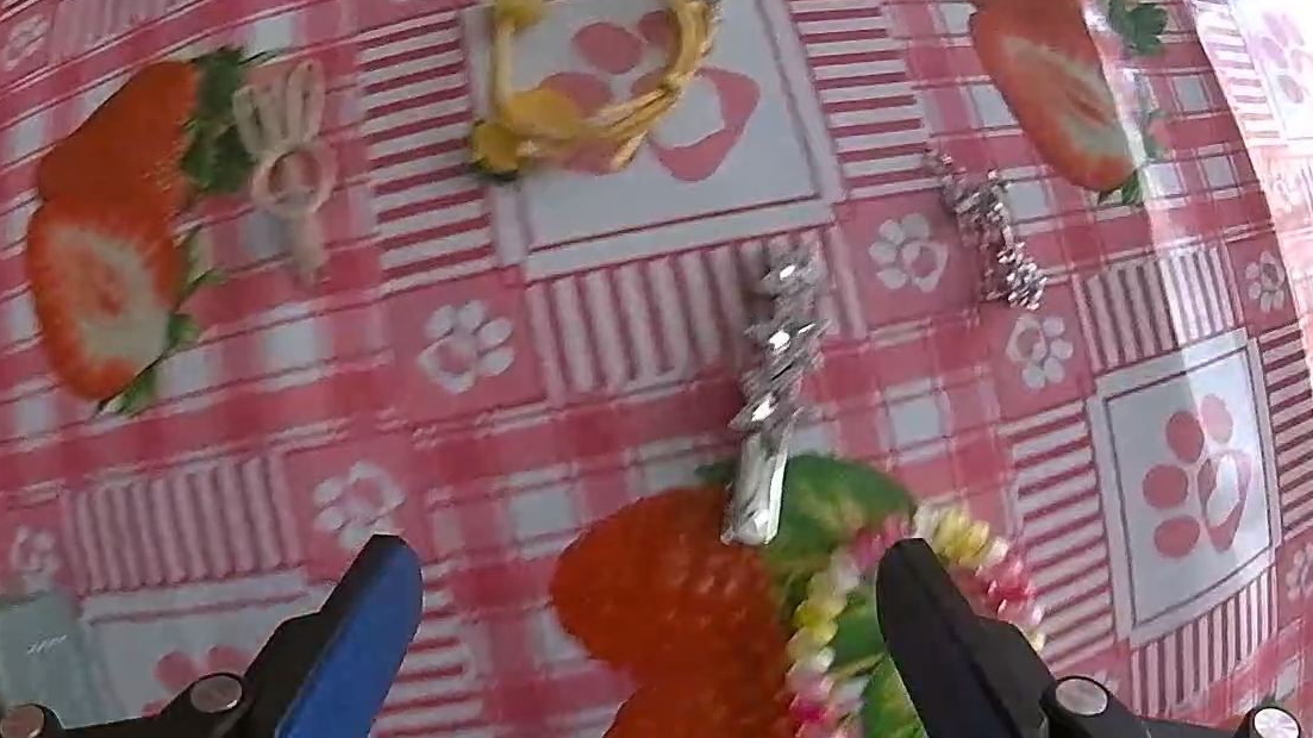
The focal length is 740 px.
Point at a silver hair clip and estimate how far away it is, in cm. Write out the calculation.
Location: (792, 325)
Edges: (740, 543), (804, 249)
Size in the image = sqrt((804 - 740)^2 + (543 - 249)^2) = 301 px
Physical size ≈ 6.3 cm
Depth = focal length * physical size / size in the image = 740 * 6.3 / 301 = 15.5 cm
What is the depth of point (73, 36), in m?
0.148
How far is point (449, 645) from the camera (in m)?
0.140
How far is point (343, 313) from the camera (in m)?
0.146
